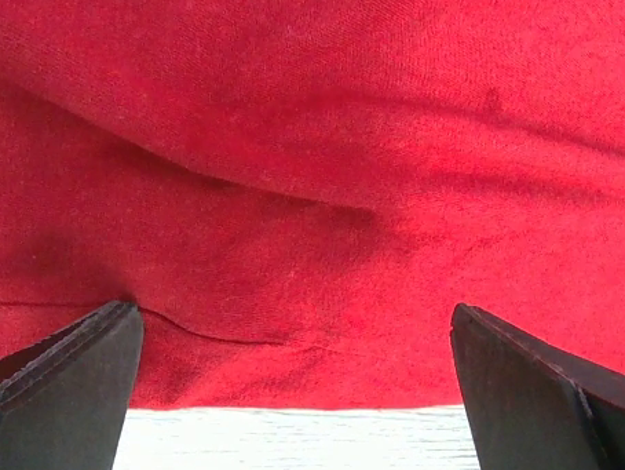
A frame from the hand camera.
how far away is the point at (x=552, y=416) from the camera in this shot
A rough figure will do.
around 9 cm

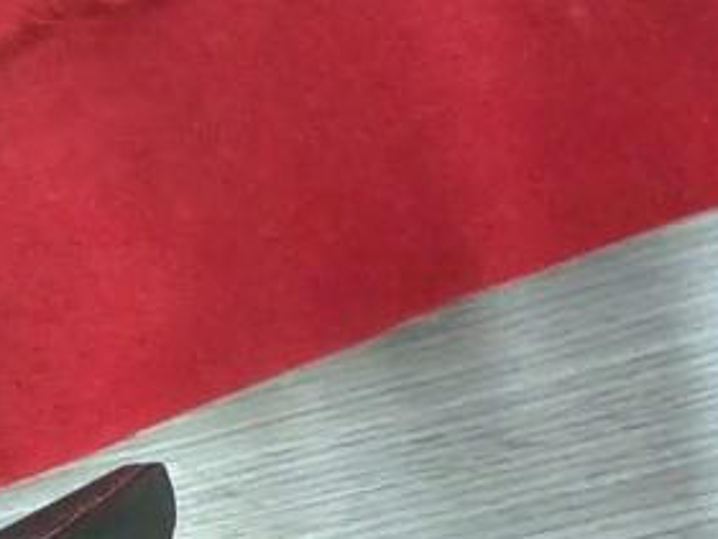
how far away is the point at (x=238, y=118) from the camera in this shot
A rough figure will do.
around 19 cm

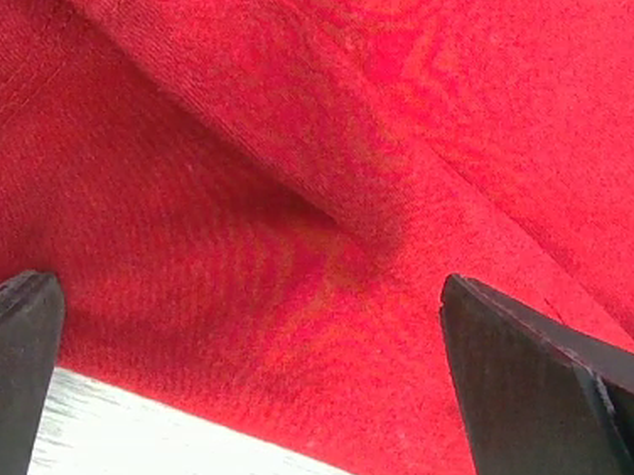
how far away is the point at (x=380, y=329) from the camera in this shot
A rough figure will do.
around 19 cm

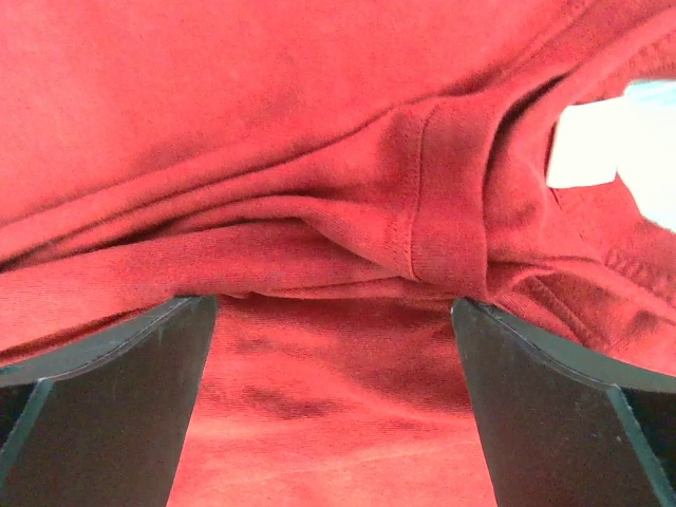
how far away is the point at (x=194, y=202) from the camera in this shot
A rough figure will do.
around 14 cm

